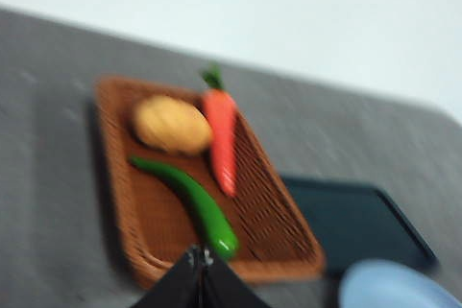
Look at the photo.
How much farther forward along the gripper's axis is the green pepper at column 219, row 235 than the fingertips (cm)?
Counting only the direction the gripper points, the green pepper at column 219, row 235 is ahead of the jaw tips by 25.1 cm.
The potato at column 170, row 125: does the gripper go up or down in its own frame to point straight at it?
In the gripper's frame, pointing straight at the potato at column 170, row 125 requires the gripper to move down.
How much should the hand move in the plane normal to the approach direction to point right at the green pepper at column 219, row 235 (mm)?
To center the green pepper at column 219, row 235 on the tool axis, the gripper moves 18 mm right and 128 mm down.
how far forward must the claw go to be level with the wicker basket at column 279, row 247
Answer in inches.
The forward offset of the wicker basket at column 279, row 247 from the gripper's fingertips along the gripper's axis is 10.8 in.
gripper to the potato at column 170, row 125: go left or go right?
Relative to the gripper, the potato at column 170, row 125 is on the left.
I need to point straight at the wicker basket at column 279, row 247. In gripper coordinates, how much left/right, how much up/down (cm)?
In the tool frame, pointing the fingers straight at the wicker basket at column 279, row 247 calls for a shift of 8.1 cm right and 15.4 cm down.
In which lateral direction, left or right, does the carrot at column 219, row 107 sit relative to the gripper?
The carrot at column 219, row 107 lies to the gripper's right.
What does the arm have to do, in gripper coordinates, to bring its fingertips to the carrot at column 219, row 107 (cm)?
Measured from the fingertips in gripper coordinates, the carrot at column 219, row 107 lies 2.4 cm right, 4.1 cm down and 42.0 cm forward.
